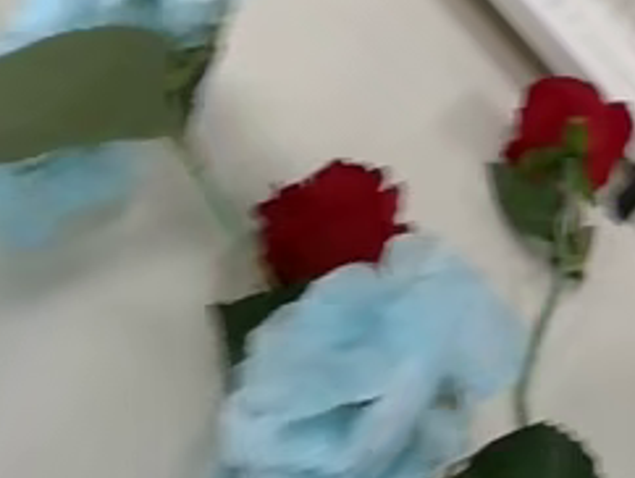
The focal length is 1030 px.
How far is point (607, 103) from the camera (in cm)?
71.3
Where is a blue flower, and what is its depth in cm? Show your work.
Position in the image: (363, 376)
Edges: (300, 301), (436, 474)
Span in the image = sqrt((436 - 300)**2 + (474 - 301)**2) = 220 px
Real span ~ 8.7 cm
Depth = focal length * real span / span in the image = 1030 * 8.7 / 220 = 40.7 cm
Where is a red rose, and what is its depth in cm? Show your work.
Position in the image: (329, 219)
Edges: (263, 238), (399, 199)
Span in the image = sqrt((399 - 263)**2 + (238 - 199)**2) = 141 px
Real span ~ 7.0 cm
Depth = focal length * real span / span in the image = 1030 * 7.0 / 141 = 51.1 cm
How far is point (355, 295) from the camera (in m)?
0.410
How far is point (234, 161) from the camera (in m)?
0.541
